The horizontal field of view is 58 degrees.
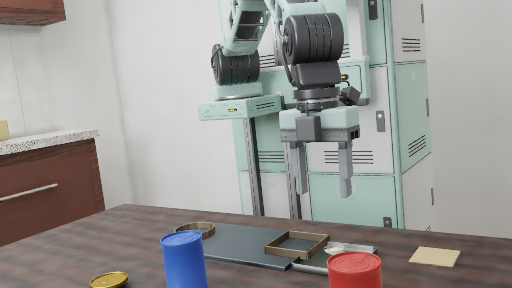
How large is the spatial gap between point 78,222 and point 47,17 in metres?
2.060

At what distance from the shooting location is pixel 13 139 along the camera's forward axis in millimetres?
2785

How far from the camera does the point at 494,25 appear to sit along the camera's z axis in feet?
6.838

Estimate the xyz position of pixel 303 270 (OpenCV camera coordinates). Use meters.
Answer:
(0.075, 0.199, 0.721)

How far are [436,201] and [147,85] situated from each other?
2130 mm

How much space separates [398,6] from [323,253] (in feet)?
2.557

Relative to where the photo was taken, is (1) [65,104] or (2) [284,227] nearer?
(2) [284,227]

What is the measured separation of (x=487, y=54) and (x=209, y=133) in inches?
68.74

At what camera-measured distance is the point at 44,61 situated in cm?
303.7

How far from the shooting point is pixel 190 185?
3.305m

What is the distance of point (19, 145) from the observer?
2.506 meters

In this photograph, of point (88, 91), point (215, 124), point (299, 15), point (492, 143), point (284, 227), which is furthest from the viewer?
point (88, 91)

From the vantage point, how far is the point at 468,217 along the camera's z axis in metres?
2.287

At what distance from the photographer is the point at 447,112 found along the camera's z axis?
2.258 metres

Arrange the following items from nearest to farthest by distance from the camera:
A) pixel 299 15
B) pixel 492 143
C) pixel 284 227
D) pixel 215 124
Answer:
pixel 299 15 → pixel 284 227 → pixel 492 143 → pixel 215 124

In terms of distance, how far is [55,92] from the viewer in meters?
3.100

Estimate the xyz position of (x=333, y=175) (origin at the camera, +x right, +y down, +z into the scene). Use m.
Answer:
(0.230, 0.093, 1.358)

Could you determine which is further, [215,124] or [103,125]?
[103,125]

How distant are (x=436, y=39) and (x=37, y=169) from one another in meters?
2.251

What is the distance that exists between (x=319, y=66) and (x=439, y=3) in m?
1.814

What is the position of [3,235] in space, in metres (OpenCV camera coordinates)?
(-1.347, 0.488, 2.447)

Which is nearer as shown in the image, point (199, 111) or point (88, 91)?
point (199, 111)

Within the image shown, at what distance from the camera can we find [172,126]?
330.4 cm
